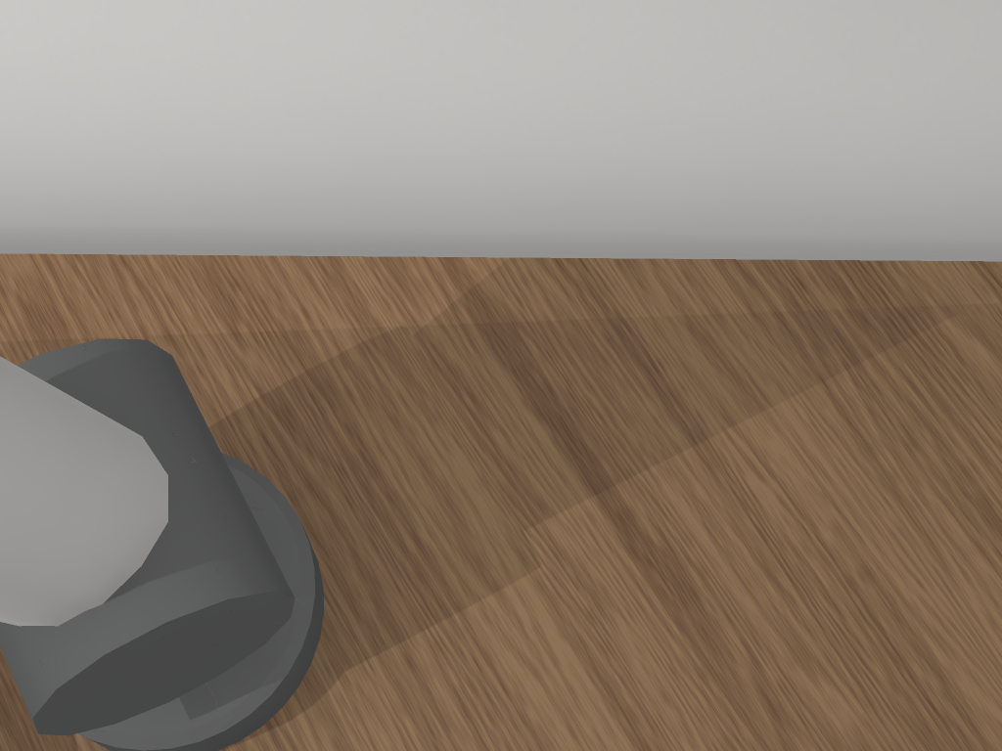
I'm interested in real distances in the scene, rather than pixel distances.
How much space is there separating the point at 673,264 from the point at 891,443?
10.8 centimetres

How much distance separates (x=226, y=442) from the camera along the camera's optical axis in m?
0.575

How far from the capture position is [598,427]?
1.891ft

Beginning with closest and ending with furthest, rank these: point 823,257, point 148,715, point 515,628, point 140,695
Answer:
point 823,257, point 140,695, point 148,715, point 515,628

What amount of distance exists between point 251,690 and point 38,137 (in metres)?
0.377

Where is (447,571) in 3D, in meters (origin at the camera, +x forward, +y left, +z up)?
(0.557, 0.019, -0.071)

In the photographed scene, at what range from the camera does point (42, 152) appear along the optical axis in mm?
156

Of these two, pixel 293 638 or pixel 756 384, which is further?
pixel 756 384

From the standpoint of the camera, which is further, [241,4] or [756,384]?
[756,384]

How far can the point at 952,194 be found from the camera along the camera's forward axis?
0.196 metres

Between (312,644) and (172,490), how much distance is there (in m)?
0.126

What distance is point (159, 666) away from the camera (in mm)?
438

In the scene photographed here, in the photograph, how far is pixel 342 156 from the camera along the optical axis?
16.6 centimetres

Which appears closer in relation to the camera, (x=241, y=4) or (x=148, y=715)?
(x=241, y=4)

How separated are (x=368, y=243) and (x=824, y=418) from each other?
0.418 meters

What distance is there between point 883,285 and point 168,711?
311mm

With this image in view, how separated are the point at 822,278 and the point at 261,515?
0.775 ft

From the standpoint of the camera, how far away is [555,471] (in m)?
0.570

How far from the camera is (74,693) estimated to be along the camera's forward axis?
42.0 centimetres

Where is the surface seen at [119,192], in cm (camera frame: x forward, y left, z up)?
(16.3, 4.1, 2.0)

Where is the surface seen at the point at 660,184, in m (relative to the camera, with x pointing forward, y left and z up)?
(0.182, -0.019, 0.023)

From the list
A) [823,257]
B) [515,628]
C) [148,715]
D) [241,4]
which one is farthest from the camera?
[515,628]

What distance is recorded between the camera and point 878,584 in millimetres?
554
